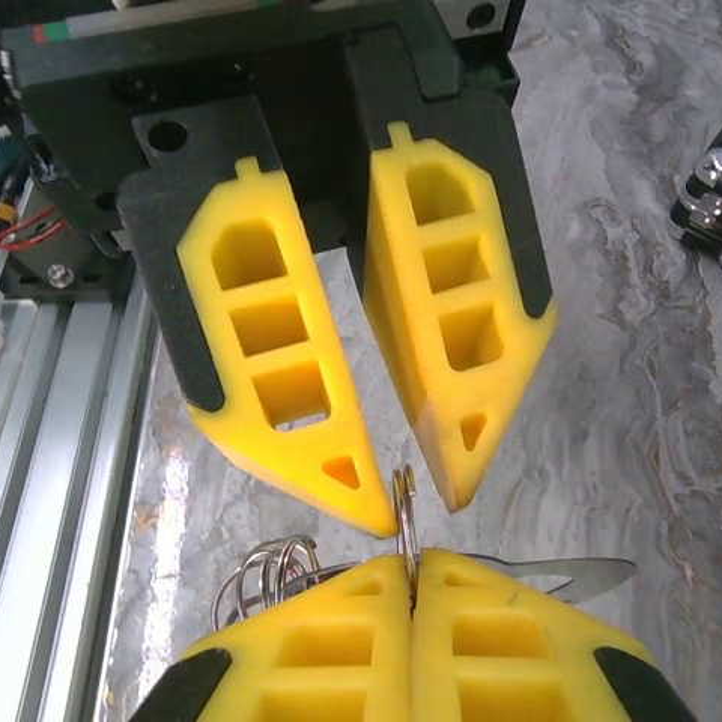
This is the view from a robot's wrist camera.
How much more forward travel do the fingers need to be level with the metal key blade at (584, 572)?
The gripper's remaining advance to be level with the metal key blade at (584, 572) is 13.2 cm.
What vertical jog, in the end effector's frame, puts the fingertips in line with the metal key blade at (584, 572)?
The gripper's vertical error to the metal key blade at (584, 572), expressed in its own frame, is 13.0 cm down.
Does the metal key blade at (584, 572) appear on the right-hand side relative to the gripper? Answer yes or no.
Yes.
